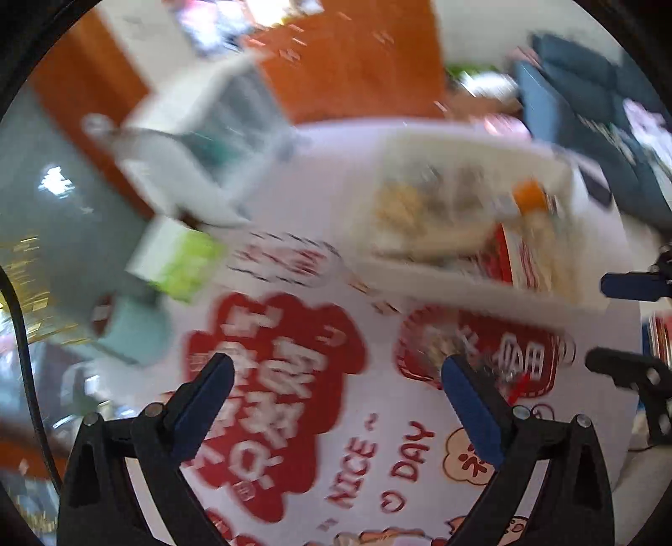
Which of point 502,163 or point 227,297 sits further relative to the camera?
point 227,297

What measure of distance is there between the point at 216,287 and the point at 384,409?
32.4 centimetres

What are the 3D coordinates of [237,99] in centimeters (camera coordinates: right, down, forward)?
(-16.8, -32.0, 34.0)

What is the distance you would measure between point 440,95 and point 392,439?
186.1cm

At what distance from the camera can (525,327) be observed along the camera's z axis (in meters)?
0.24

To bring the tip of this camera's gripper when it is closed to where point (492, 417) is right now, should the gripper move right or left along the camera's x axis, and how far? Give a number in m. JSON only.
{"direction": "right", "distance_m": 0.051}

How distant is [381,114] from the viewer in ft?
5.16

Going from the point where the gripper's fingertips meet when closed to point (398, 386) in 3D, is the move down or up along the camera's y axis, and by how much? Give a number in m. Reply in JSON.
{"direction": "down", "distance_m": 0.076}

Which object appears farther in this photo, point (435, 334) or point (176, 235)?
point (176, 235)

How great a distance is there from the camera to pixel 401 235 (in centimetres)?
31.7

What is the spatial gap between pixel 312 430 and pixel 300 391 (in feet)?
0.16

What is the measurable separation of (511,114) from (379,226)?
1.52 meters

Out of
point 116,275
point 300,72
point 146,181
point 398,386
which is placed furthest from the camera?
point 300,72

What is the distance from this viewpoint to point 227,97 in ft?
1.05

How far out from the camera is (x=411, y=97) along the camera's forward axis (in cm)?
135.8

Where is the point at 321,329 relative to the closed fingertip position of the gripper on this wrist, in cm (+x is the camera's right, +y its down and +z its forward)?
(-1.6, 2.1, 18.9)

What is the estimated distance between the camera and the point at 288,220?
16.85 inches

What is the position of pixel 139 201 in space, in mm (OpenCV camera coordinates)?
(-386, -164, 384)

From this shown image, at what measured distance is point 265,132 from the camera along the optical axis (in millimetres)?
403

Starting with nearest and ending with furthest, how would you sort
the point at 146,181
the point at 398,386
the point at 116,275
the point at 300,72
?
the point at 398,386 → the point at 146,181 → the point at 116,275 → the point at 300,72

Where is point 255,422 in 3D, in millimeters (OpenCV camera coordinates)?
(-100, 175, 283)

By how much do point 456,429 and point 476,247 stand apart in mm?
200

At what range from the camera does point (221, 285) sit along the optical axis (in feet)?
1.33

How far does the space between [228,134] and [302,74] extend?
164.2 centimetres

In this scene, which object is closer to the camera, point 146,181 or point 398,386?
point 398,386

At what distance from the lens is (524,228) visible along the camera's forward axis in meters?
0.25

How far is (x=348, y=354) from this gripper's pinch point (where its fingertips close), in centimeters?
17.1
